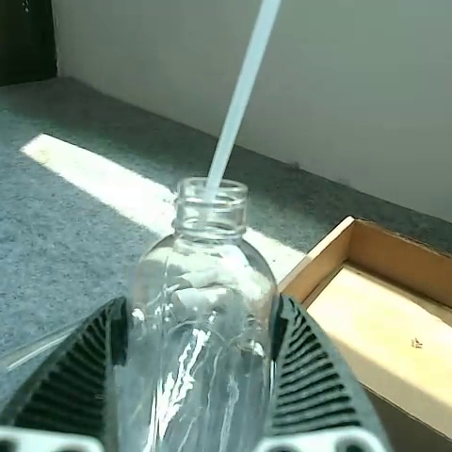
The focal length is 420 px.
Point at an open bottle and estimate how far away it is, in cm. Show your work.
Position in the image: (202, 312)
Edges: (130, 311), (273, 323)
Size in the image = √((273 - 130)² + (323 - 311)²) = 144 px
Actual size ≈ 4.0 cm
Distance = focal length · actual size / size in the image = 420 · 4.0 / 144 = 11.7 cm
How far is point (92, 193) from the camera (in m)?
0.41
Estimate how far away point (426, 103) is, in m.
0.40
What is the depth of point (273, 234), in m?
0.38
